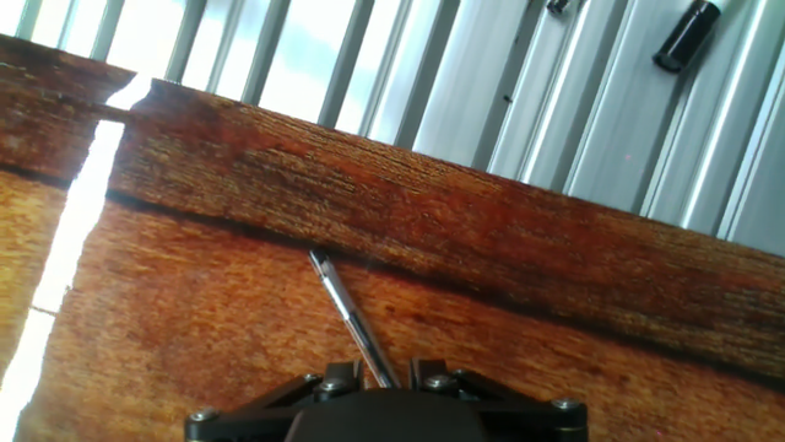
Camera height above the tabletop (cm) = 27.3
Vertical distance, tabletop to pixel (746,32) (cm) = 0.0
